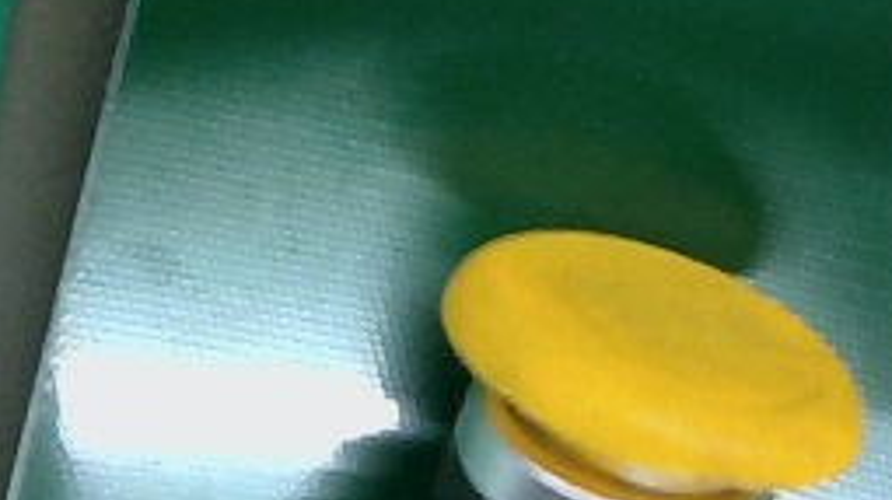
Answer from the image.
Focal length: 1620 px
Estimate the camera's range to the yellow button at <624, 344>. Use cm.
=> 14.3 centimetres.
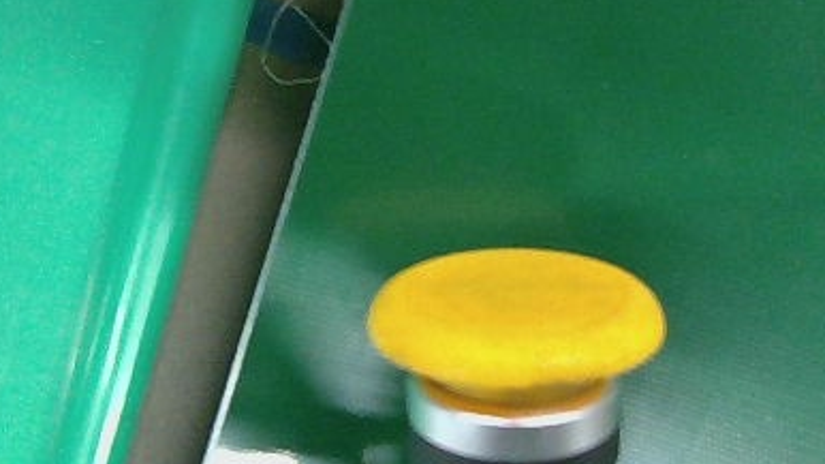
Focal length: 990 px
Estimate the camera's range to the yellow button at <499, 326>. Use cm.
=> 13.0 centimetres.
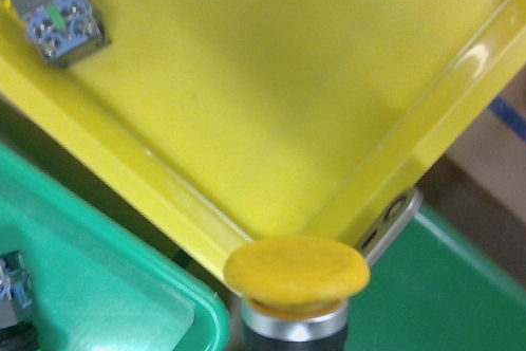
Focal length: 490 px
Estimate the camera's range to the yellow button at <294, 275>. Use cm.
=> 12.8 centimetres.
